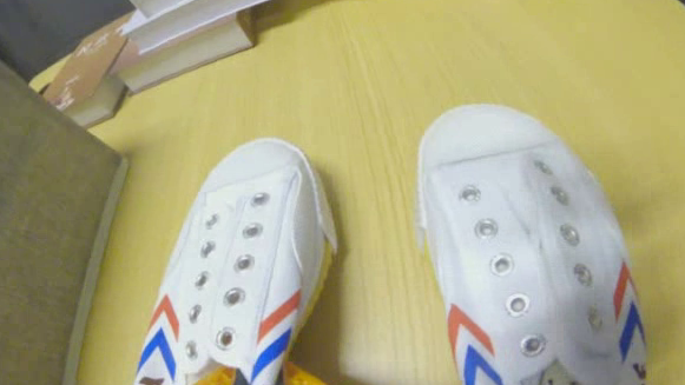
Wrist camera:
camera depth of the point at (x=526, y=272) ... 13.8 cm.
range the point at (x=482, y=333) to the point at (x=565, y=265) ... 4.6 cm.
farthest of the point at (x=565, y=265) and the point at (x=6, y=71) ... The point at (x=6, y=71).
